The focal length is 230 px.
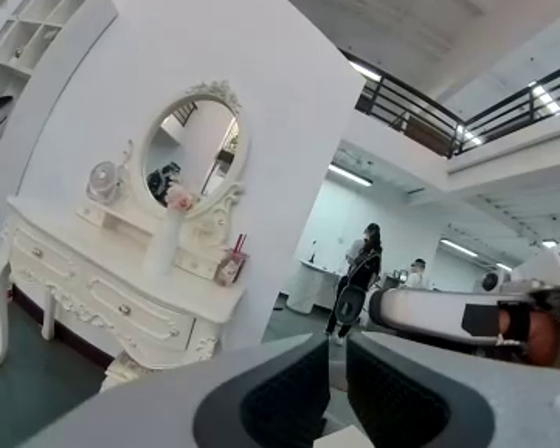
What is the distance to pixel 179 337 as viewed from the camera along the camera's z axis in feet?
2.168

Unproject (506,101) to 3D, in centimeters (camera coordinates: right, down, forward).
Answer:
(281.1, -162.9, 190.4)

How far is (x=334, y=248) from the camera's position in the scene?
3870mm

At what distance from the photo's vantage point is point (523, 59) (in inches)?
77.40

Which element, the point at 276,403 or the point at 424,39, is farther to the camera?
the point at 424,39

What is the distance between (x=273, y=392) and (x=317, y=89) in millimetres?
1335

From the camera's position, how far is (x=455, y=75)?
10.213ft

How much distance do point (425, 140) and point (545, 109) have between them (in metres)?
1.698

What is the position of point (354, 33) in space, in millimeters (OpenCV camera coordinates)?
(1447, -4306, 4179)

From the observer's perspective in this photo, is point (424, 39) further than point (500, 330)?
Yes

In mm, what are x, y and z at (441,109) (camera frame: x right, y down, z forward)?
(2413, -1821, 2834)

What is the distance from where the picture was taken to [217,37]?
111.8 centimetres

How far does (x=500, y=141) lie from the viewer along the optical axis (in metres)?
1.737

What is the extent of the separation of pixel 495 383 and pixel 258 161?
1.138 meters

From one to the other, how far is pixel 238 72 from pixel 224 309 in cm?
110.9

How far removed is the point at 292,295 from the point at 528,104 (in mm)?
4357

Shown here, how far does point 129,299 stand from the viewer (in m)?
0.660

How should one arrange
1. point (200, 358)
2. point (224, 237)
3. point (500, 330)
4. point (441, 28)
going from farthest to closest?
point (441, 28), point (224, 237), point (200, 358), point (500, 330)

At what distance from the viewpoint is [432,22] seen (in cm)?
304.2

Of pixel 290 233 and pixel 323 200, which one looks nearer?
pixel 290 233

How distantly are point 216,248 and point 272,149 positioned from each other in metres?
0.531

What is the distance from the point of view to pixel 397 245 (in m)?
3.868

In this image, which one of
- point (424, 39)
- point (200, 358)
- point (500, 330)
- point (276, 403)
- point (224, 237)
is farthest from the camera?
point (424, 39)
